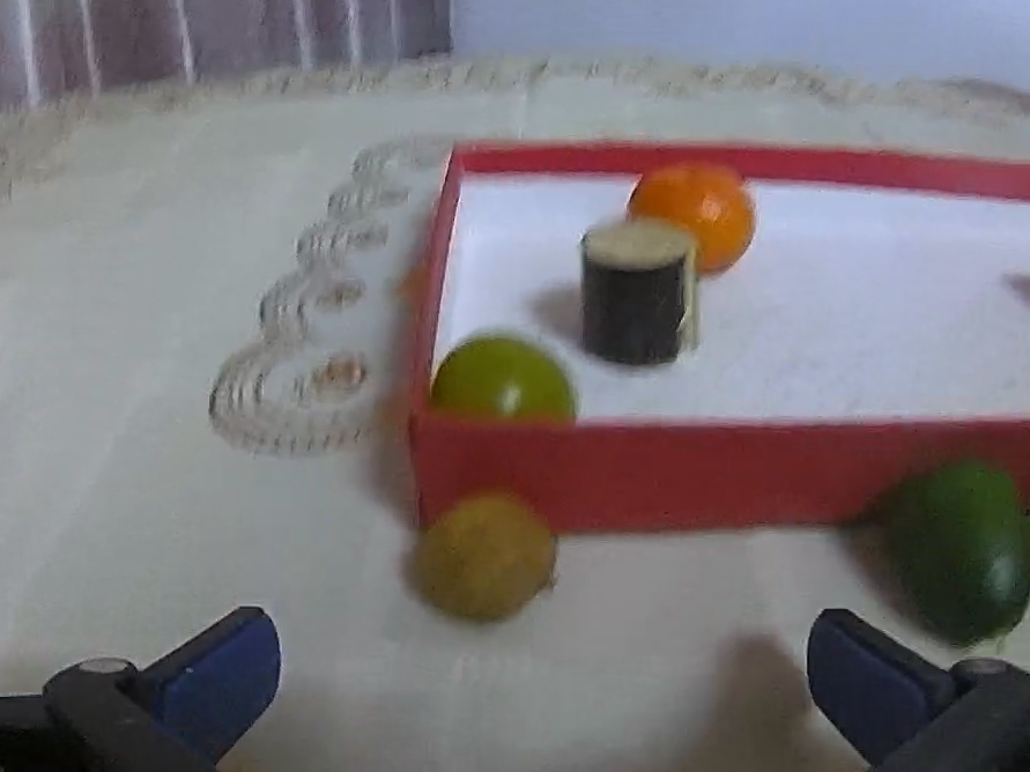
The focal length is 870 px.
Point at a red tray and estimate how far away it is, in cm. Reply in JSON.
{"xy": [887, 335], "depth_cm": 27.7}
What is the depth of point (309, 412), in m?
0.24
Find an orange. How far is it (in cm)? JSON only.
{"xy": [706, 199], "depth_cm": 29.1}
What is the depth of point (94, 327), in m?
0.29
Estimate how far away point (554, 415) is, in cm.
19.8
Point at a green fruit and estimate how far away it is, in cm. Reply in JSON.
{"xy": [957, 528], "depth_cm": 16.8}
